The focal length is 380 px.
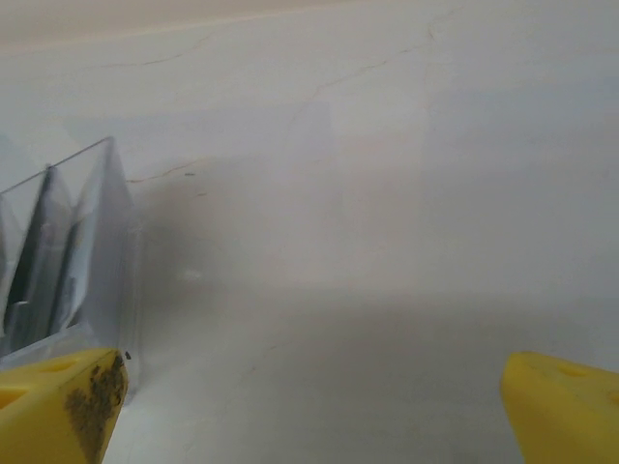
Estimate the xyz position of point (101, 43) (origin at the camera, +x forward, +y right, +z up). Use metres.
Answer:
(0.419, -0.230, 0.210)

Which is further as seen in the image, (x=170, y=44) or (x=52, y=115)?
(x=170, y=44)

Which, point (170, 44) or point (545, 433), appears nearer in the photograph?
point (545, 433)

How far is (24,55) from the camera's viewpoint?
1.434 ft

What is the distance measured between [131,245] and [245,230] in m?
0.068

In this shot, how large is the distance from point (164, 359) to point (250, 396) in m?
0.046

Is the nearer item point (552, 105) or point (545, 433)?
point (545, 433)

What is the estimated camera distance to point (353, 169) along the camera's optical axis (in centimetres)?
22.4

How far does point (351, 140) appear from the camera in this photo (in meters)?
0.241

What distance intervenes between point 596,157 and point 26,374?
0.255 meters

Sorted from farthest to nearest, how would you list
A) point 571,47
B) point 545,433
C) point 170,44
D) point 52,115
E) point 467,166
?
point 170,44
point 52,115
point 571,47
point 467,166
point 545,433

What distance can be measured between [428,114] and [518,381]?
0.196 metres

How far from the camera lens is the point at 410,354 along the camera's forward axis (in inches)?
6.04

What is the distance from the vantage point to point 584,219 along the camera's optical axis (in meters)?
0.179

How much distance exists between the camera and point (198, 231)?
0.709ft

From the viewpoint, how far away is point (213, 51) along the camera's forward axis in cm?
35.4

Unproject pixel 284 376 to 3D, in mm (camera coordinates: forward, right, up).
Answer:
(157, -9, -60)

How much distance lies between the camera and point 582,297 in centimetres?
15.7

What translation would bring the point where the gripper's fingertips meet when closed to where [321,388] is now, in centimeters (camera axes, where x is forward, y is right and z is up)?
(5.8, 0.4, -2.9)

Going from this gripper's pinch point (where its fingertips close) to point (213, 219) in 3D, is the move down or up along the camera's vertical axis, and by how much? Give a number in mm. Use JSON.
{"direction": "up", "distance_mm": 41}

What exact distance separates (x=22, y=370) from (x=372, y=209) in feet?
0.531

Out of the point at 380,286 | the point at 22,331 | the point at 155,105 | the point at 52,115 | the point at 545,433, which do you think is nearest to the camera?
the point at 545,433

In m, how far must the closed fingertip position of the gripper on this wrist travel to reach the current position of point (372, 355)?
0.069

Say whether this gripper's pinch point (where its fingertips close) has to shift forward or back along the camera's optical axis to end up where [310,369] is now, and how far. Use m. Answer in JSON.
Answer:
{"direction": "forward", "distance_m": 0.063}

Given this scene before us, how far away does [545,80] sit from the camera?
0.809 feet

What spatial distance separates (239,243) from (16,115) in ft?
0.974

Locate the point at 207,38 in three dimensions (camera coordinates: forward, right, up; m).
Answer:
(0.376, -0.100, 0.193)
